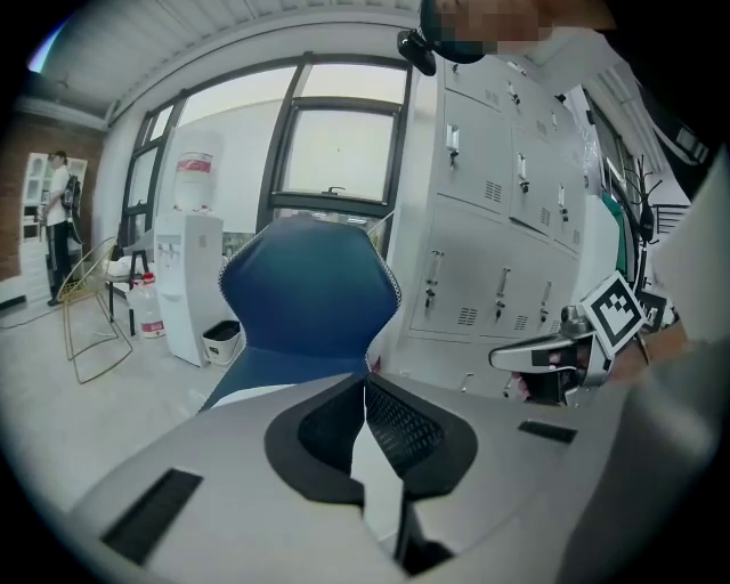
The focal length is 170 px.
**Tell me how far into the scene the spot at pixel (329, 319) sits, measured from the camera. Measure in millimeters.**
457 mm

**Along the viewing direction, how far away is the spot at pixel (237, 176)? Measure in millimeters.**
1128 mm

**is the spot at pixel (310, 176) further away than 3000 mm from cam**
No

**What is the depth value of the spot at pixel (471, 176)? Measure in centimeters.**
46.1 cm

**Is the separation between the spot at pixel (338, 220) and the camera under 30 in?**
No

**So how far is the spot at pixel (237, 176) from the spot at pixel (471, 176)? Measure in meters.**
1.686 m

